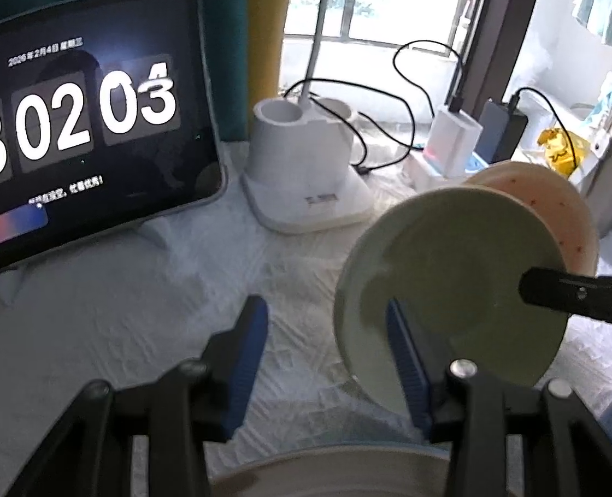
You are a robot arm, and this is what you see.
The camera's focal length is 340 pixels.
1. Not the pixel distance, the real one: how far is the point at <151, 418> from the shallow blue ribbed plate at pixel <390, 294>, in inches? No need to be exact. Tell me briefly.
I can't see the shallow blue ribbed plate here.
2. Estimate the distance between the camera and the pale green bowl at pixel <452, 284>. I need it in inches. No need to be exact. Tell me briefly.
6 in or so.
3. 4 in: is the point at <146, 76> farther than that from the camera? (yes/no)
Yes.
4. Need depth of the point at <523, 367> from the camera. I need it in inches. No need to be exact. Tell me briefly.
Roughly 5 in.
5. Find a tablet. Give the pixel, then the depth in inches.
<64, 125>, 7 in
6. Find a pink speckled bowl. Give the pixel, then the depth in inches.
<561, 208>, 6 in
